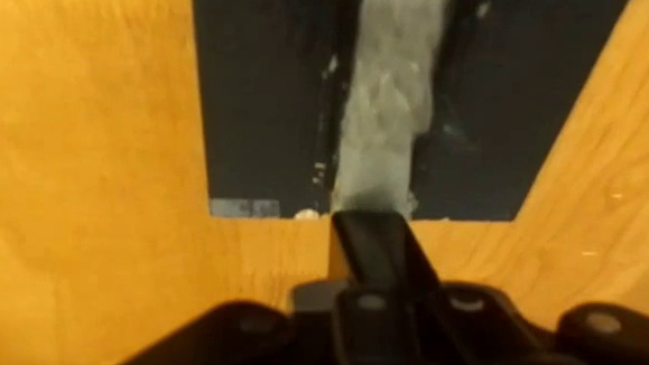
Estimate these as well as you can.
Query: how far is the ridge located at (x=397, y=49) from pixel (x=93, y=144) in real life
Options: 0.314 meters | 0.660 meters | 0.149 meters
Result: 0.149 meters
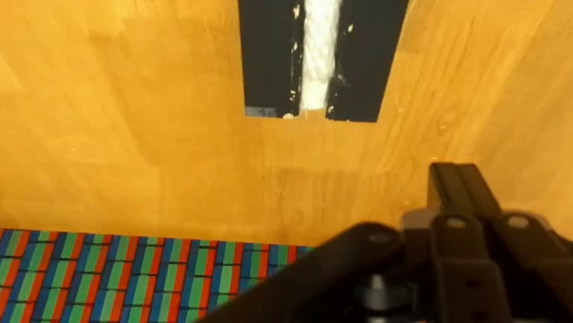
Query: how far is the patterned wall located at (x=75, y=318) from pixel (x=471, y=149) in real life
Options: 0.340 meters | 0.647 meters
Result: 0.647 meters
